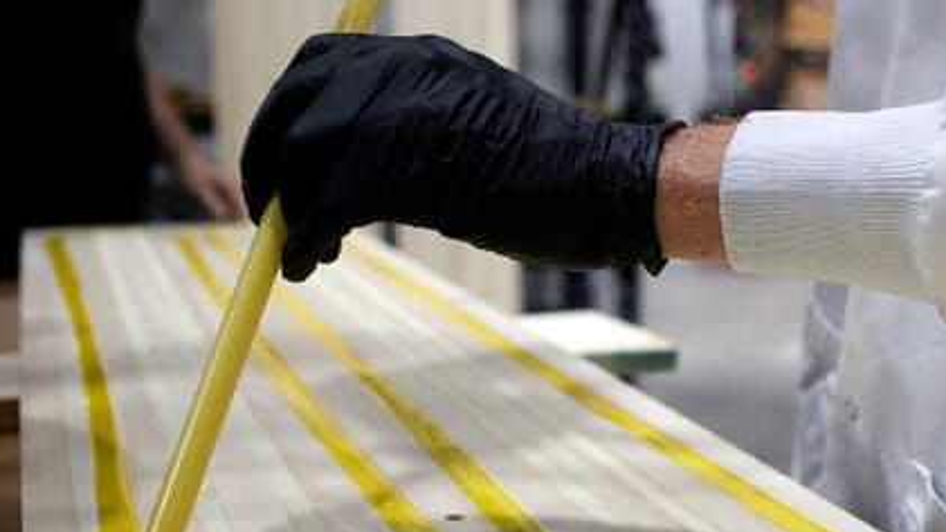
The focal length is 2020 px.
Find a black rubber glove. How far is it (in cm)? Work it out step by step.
Position in the image: (448, 156)
Opposite edges: (255, 120), (650, 196)
Size in pixels = sqrt((650 - 255)**2 + (196 - 120)**2) = 402 px
Actual size ~ 17.5 cm
Distance = focal length * actual size / size in pixels = 2020 * 17.5 / 402 = 87.9 cm
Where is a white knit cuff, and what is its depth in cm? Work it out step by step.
Position in the image: (830, 196)
Opposite edges: (720, 209), (931, 182)
Size in pixels = sqrt((931 - 720)**2 + (209 - 182)**2) = 213 px
Actual size ~ 8.9 cm
Distance = focal length * actual size / size in pixels = 2020 * 8.9 / 213 = 84.4 cm
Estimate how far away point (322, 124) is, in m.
0.87
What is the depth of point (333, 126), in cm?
86.7
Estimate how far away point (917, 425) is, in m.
1.01
